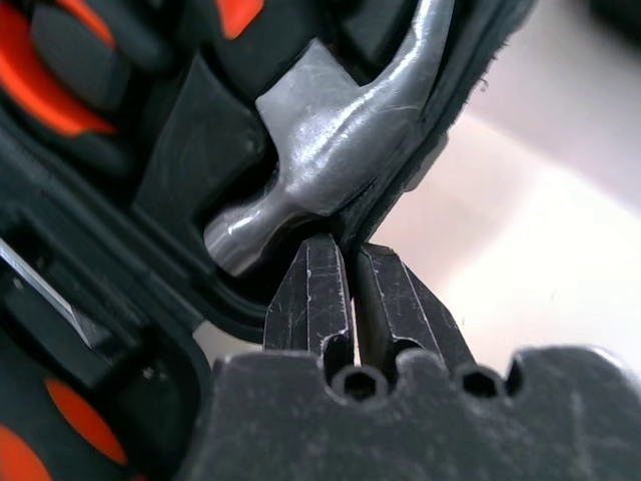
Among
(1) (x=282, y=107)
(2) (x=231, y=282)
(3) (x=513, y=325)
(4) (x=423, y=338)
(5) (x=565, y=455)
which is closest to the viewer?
(5) (x=565, y=455)

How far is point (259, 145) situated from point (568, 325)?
145 millimetres

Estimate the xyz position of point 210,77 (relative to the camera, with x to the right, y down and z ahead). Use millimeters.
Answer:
(-28, -42, 102)

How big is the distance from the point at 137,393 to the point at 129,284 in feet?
0.119

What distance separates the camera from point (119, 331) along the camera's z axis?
12.2 cm

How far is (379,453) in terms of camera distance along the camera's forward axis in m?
0.041

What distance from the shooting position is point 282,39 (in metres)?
0.094

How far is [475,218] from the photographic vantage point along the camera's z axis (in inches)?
7.11

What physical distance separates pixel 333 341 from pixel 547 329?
5.30 inches

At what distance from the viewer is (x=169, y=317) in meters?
0.123

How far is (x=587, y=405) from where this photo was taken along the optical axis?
1.80 inches

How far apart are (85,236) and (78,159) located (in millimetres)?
27

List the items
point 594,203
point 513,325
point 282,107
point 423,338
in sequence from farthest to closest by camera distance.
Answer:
point 594,203 → point 513,325 → point 282,107 → point 423,338

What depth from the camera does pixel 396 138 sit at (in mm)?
90

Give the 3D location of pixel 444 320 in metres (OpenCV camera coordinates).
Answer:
(0.022, 0.014, 0.069)

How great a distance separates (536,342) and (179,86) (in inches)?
6.32

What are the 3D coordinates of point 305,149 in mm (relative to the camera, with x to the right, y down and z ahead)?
(-3, -21, 95)

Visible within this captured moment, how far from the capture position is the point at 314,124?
93mm

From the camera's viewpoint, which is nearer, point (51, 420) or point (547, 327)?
point (51, 420)

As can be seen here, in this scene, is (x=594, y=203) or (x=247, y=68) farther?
(x=594, y=203)

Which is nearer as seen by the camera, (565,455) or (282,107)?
(565,455)

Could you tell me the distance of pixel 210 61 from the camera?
102 mm
